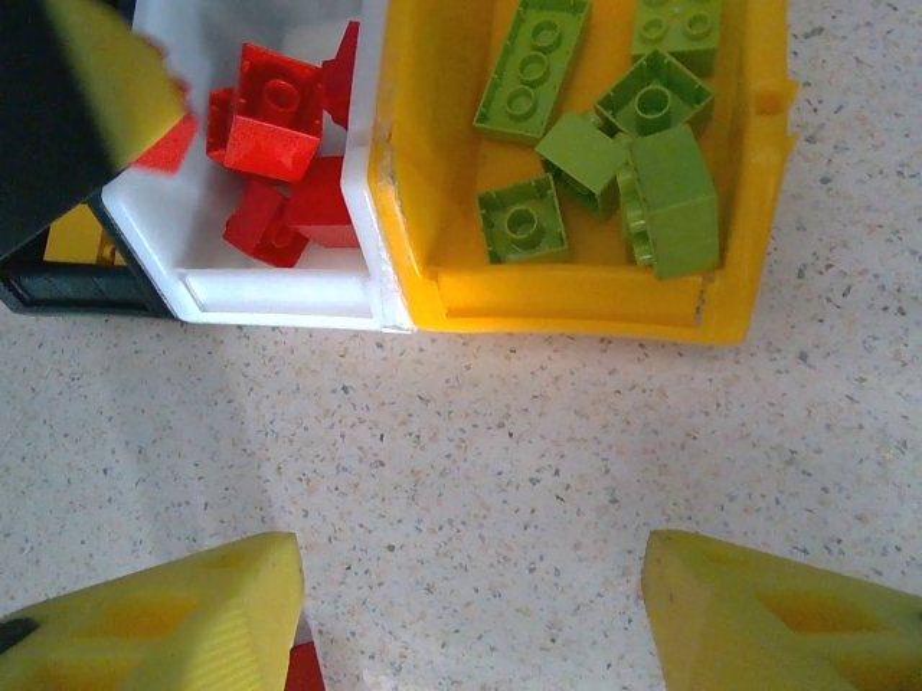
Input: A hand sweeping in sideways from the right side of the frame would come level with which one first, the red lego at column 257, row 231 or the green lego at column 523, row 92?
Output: the green lego
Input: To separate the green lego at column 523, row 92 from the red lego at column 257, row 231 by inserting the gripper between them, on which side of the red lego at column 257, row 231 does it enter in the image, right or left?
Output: right
